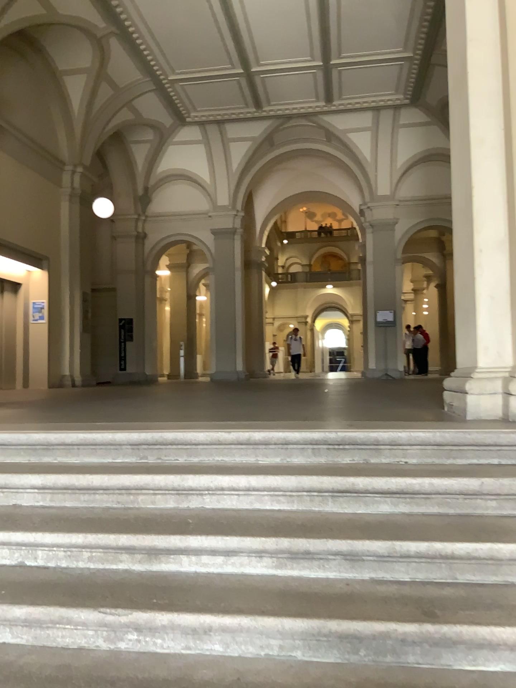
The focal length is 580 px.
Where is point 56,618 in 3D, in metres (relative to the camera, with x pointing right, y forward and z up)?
(-0.64, 1.84, -0.90)

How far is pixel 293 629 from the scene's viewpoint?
174 cm

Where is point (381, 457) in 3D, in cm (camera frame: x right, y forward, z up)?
(55, 252, -53)

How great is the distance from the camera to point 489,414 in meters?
3.00

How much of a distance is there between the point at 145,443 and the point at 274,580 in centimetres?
104

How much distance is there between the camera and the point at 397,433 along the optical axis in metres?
2.59

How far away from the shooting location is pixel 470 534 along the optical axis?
81.1 inches

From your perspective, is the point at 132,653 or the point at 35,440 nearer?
the point at 132,653

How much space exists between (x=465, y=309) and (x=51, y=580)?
2446 mm

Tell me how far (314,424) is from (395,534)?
884mm

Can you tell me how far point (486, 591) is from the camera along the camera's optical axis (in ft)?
6.12

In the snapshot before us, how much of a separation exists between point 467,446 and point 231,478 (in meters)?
1.02

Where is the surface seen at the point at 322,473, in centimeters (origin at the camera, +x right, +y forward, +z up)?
(29, 254, -60)

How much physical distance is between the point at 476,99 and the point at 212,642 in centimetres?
305

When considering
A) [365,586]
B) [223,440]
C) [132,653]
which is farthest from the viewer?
[223,440]

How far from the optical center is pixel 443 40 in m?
3.85

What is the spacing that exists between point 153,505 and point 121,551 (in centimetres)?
25

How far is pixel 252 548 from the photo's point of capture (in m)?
2.06

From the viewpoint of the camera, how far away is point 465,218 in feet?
10.6

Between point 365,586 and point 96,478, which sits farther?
point 96,478

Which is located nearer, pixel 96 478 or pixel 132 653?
pixel 132 653

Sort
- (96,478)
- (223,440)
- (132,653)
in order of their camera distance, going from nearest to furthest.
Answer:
(132,653) < (96,478) < (223,440)

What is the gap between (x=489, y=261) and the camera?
10.5 ft
